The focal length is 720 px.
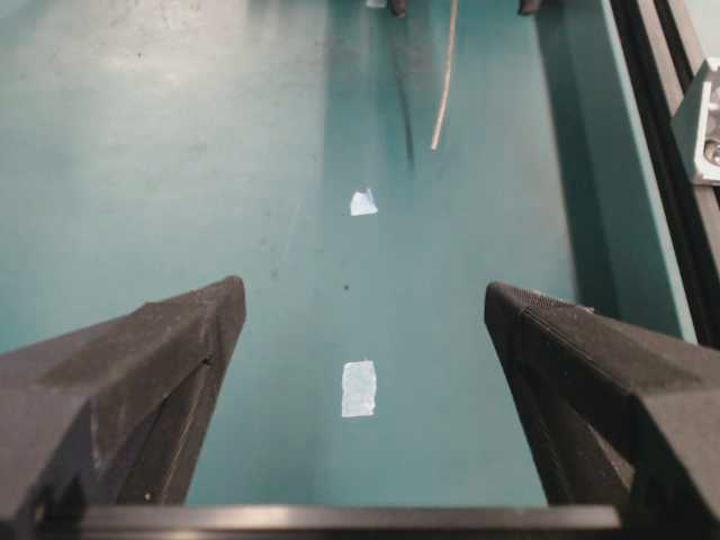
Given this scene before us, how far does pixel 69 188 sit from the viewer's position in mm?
253

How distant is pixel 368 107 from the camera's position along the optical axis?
285 millimetres

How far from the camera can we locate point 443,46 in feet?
1.01

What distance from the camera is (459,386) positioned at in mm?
217

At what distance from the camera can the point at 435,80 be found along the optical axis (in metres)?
0.30

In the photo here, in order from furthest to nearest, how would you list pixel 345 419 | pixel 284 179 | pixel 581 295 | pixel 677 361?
1. pixel 284 179
2. pixel 581 295
3. pixel 345 419
4. pixel 677 361

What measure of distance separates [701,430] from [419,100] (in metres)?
0.22

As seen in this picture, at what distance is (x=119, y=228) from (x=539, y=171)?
0.15 m

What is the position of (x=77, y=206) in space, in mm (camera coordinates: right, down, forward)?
(-95, -21, 249)

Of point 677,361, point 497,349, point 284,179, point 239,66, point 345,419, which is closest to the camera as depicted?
point 677,361

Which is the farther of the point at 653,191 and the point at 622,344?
the point at 653,191

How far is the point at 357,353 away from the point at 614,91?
16.6cm

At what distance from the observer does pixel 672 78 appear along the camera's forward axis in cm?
25.0

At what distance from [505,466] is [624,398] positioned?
11.8 centimetres

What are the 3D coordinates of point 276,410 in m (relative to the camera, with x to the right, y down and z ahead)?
(-0.021, 0.042, 0.210)

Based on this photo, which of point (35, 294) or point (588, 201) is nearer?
point (35, 294)

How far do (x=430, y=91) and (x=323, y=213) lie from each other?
7.8 cm

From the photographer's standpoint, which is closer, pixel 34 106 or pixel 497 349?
pixel 497 349

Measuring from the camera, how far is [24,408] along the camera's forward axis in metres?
0.09

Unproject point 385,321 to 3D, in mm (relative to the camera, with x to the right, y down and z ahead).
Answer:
(12, 18, 229)

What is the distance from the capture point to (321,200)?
256mm

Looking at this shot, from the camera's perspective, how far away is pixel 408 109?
28.5cm

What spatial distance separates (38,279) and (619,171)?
211 millimetres
